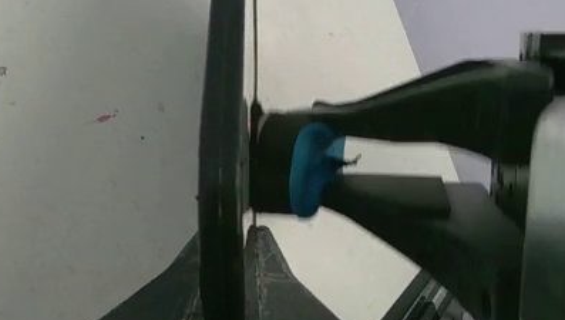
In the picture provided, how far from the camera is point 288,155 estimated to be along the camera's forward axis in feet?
0.665

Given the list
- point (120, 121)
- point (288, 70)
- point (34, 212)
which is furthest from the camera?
point (288, 70)

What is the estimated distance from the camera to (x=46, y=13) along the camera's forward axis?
28.1 centimetres

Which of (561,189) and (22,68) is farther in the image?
(22,68)

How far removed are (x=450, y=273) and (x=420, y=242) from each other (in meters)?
0.015

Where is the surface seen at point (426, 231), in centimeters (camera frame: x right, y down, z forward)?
(4.3, 2.1, 18.4)

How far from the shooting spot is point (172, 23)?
360 mm

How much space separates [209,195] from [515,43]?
2.303ft

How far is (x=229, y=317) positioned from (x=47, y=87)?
0.215 metres

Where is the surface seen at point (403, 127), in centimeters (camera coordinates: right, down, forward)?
(3.7, -1.0, 18.9)

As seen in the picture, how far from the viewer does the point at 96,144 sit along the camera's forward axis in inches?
11.16

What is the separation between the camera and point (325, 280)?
0.421 meters

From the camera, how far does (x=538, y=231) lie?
100 mm

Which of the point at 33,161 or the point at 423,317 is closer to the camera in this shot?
the point at 33,161

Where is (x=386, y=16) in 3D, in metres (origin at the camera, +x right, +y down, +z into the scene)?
(0.117, -0.162, 0.702)

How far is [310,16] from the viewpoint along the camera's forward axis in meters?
0.527

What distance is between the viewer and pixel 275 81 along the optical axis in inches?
17.44

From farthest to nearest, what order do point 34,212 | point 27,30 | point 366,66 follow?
point 366,66 → point 27,30 → point 34,212

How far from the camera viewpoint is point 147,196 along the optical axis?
0.302 meters

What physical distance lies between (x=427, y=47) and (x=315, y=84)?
0.317 meters

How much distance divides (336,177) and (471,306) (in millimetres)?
71

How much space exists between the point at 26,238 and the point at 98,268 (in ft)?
0.121

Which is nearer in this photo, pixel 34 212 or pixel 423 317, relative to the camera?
pixel 34 212
